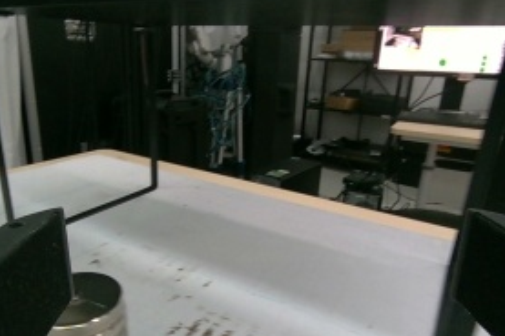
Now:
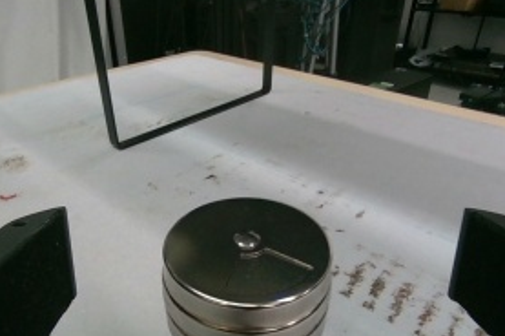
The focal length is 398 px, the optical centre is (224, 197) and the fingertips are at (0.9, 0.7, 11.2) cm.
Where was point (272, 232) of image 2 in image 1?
[88, 290]
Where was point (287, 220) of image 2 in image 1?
[98, 283]
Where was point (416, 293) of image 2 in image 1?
out of view
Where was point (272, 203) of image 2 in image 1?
[99, 275]
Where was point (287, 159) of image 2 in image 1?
[160, 245]
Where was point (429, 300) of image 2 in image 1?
out of view
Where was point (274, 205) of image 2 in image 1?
[98, 276]
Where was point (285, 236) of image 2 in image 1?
[95, 291]
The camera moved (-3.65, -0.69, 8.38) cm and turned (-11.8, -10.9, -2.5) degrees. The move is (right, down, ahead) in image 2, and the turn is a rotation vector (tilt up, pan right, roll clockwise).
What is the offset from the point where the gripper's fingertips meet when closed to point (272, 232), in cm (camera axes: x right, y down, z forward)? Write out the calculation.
Same point in image 1: (88, 290)
Lens distortion: small
With the camera's turn undone = (88, 290) rotated by (11.8, 10.9, 2.5) degrees = (169, 200)
Disparity in x = 169 − 272 = -103 px
Pixels from centre = 169 − 224 = -55 px
Depth = (focal length × move right − pixels from centre × move ahead) ÷ disparity = (398 × (-3.65) − (-55) × 8.38) ÷ (-103) = (-1452.7 − (-460.9)) ÷ (-103) = -991.8 ÷ (-103) = 9.6 cm
Right of the camera = (x − centre x) × depth ÷ focal length = (272 − 224) × 9.6 ÷ 398 = 1.2 cm
Down from the camera = (y − centre y) × depth ÷ focal length = (232 − 197) × 9.6 ÷ 398 = 0.8 cm
Offset = (right, down, depth) − fingertips = (1.2, 0.8, 9.6) − (0.9, 0.7, 11.2) = (0.3, 0.1, -1.6) cm
Between the fingers? yes
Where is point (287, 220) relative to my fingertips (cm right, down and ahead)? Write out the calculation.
Same point in image 1: (98, 283)
Lens distortion: small
With the camera's turn undone = (98, 283) rotated by (11.8, 10.9, 2.5) degrees = (178, 194)
Disparity in x = 178 − 287 = -109 px
Pixels from centre = 178 − 224 = -46 px
Depth = (focal length × move right − pixels from centre × move ahead) ÷ disparity = (398 × (-3.65) − (-46) × 8.38) ÷ (-109) = (-1452.7 − (-385.48)) ÷ (-109) = -1067.22 ÷ (-109) = 9.8 cm
Right of the camera = (x − centre x) × depth ÷ focal length = (287 − 224) × 9.8 ÷ 398 = 1.6 cm
Down from the camera = (y − centre y) × depth ÷ focal length = (220 − 197) × 9.8 ÷ 398 = 0.6 cm
Offset = (right, down, depth) − fingertips = (1.6, 0.6, 9.8) − (0.9, 0.7, 11.2) = (0.7, -0.1, -1.4) cm
Between the fingers? yes
